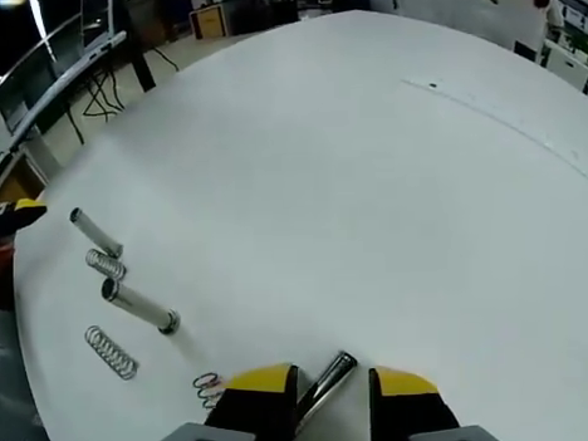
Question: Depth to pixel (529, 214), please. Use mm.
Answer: Around 155 mm

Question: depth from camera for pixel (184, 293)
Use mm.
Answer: Around 163 mm

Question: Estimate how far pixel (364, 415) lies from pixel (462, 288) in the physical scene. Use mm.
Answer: Around 94 mm

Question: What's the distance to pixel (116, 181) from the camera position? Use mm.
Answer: Around 266 mm

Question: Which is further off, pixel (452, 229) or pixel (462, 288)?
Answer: Pixel (452, 229)

